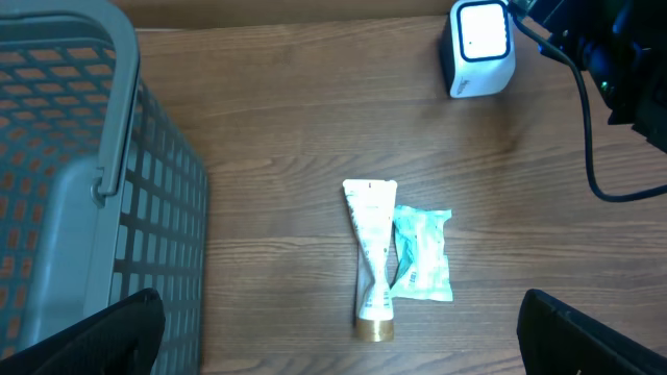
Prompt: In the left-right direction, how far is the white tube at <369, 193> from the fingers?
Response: 4.7 cm right to line up with the white tube at <369, 193>.

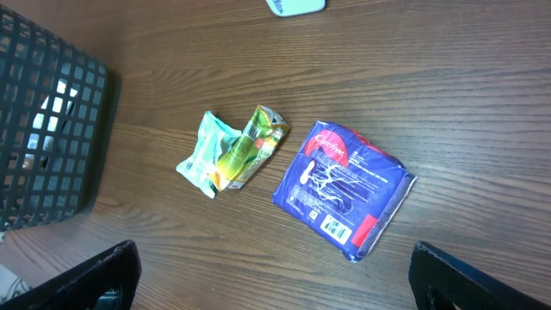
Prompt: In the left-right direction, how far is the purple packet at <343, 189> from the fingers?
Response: 7.8 cm right to line up with the purple packet at <343, 189>.

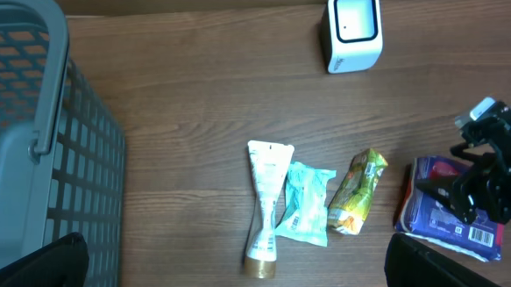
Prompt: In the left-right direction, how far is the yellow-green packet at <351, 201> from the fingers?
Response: 17.9 cm right to line up with the yellow-green packet at <351, 201>.

